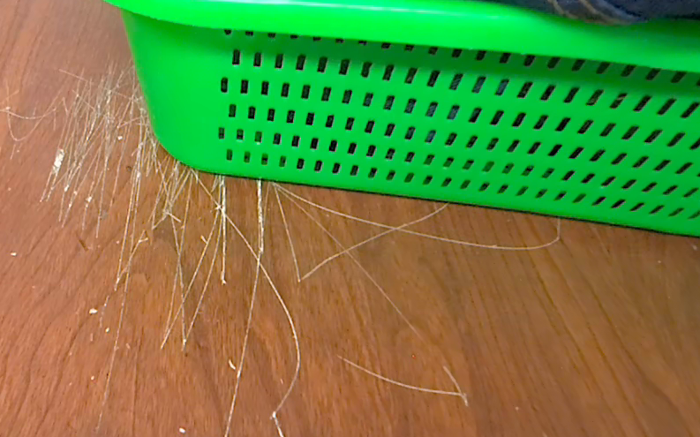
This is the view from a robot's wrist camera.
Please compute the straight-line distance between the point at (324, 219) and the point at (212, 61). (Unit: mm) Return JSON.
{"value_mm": 74}

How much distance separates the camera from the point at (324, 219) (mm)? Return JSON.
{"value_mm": 247}

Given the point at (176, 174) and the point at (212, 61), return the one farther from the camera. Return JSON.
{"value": "point at (176, 174)"}

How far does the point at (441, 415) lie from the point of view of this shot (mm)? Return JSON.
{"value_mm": 201}

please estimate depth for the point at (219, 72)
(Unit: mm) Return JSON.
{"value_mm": 217}

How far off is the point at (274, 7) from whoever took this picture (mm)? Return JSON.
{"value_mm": 193}

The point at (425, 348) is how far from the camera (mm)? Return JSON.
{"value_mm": 216}

